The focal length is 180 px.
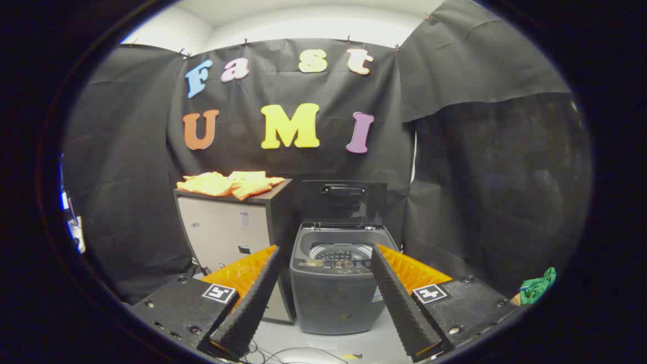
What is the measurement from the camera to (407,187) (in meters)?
1.060

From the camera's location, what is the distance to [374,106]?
3.422 feet

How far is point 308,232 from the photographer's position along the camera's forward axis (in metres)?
0.723

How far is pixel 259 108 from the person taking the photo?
1016 mm

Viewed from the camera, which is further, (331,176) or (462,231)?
(331,176)

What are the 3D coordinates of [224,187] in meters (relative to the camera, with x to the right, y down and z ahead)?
(-0.301, 0.019, 0.489)

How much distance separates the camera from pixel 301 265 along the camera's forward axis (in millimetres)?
562

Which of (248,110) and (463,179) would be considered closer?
(463,179)

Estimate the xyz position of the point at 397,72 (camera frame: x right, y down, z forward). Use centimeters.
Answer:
(50.5, -87.1, 94.2)

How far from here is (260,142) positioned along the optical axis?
3.505ft

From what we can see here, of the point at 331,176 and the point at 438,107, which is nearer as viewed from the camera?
the point at 438,107

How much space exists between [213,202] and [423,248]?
3.580 ft

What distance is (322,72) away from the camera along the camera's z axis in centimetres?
98.1

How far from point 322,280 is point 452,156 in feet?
2.716

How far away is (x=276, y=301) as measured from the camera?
1.909 feet

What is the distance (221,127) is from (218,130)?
3.0 cm

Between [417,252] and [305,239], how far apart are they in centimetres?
72.7
